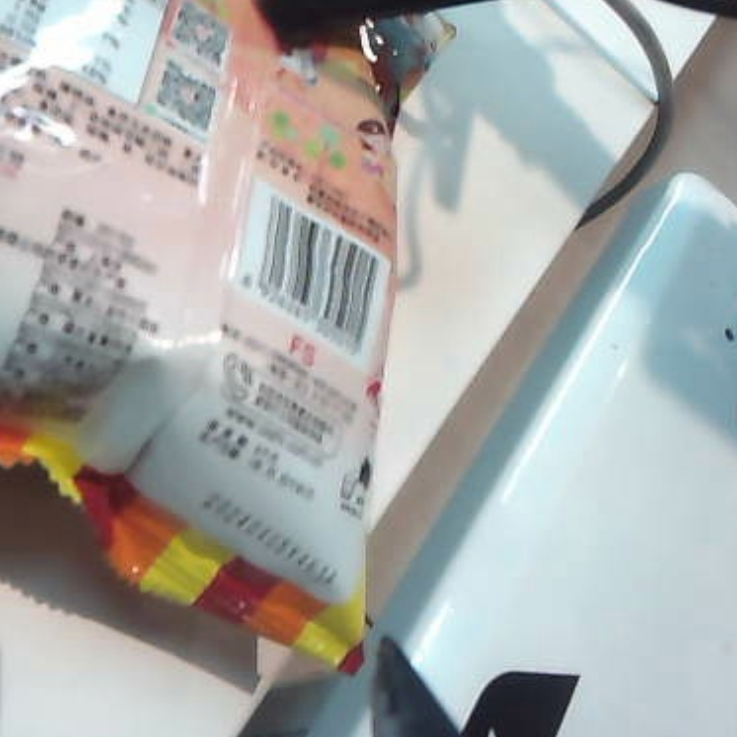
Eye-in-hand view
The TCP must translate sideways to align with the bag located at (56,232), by 2.5 centimeters to the left.
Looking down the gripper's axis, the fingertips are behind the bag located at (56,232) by 6.6 centimeters.
